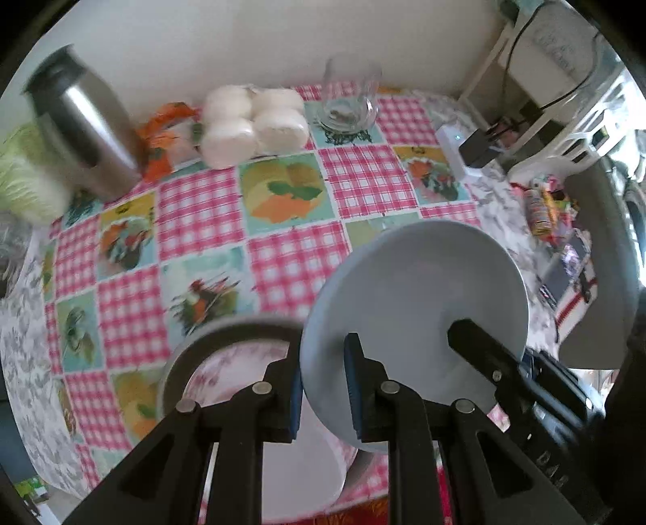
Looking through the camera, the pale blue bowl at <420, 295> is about 11.6 centimetres away.
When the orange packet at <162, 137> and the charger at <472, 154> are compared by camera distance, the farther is the charger.
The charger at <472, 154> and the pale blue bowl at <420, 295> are 34.7 centimetres apart.
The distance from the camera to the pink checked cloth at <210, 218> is 29.2 centimetres.
